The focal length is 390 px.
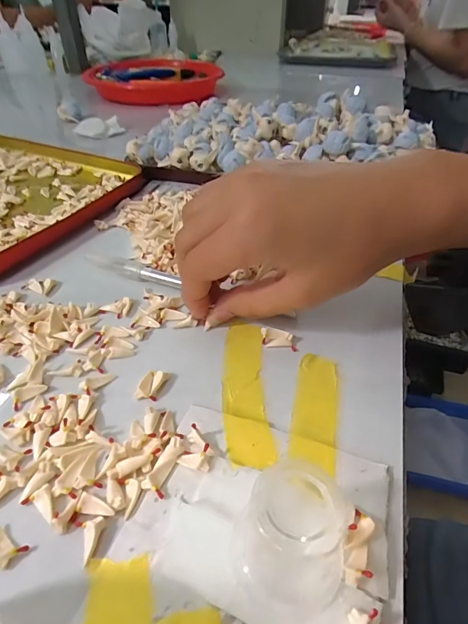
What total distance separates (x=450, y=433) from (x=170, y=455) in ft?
3.428

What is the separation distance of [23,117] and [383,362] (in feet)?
2.906

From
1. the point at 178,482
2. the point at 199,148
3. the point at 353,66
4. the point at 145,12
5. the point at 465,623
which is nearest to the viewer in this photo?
the point at 178,482

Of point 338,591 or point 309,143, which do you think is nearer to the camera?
point 338,591

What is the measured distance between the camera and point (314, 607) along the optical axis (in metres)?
0.124

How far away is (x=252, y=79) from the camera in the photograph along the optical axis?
90.2 centimetres

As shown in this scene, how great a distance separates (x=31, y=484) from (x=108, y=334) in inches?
3.39

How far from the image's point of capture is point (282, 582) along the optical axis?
0.129 m

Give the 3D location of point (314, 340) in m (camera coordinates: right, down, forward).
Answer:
(0.045, 0.016, 0.222)

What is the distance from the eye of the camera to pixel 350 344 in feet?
0.722

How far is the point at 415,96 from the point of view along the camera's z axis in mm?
1115

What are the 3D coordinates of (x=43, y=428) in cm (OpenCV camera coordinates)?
(-8.4, 5.1, 17.3)

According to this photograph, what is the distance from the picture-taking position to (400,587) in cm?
13.2

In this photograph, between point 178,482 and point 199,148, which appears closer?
point 178,482

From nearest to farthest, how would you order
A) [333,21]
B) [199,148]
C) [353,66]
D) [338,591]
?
1. [338,591]
2. [199,148]
3. [353,66]
4. [333,21]

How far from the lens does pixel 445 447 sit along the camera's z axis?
96.9cm

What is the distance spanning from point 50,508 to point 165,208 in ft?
0.774

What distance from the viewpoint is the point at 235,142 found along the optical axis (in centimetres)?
41.5

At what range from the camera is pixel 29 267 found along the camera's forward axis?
0.891 feet

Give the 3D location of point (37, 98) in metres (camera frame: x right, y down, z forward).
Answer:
(-0.395, -0.428, 0.792)

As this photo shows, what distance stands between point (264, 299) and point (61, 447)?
0.114 meters

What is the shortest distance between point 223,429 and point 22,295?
0.533 feet
